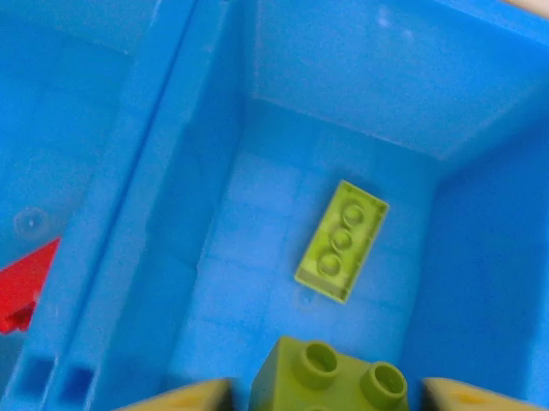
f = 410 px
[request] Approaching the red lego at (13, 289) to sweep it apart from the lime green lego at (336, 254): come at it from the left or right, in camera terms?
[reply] right
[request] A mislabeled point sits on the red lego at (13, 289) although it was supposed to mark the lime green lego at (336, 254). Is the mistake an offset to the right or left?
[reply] left
